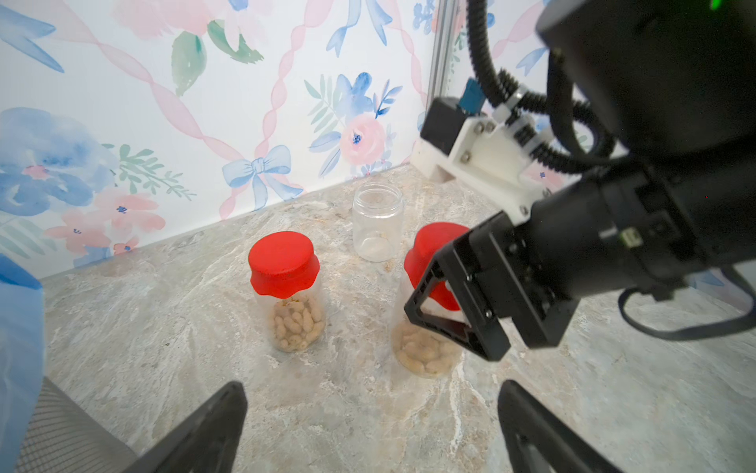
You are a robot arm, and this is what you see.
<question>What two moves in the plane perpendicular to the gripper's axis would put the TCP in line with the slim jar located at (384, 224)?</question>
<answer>Right by 1.8 cm, down by 7.4 cm.</answer>
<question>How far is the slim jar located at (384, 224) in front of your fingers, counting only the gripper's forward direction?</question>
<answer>31.1 cm.</answer>
